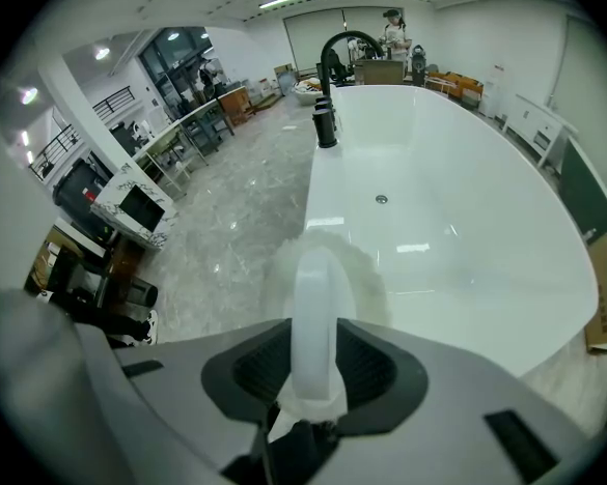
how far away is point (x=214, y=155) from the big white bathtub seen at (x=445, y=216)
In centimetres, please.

300 centimeters

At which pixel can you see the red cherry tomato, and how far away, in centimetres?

no red cherry tomato in this image

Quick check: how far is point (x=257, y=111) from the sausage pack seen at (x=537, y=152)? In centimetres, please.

sausage pack not visible

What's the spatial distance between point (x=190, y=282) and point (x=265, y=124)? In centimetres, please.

275 centimeters

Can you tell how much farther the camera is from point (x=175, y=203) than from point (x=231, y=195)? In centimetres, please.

35 centimeters

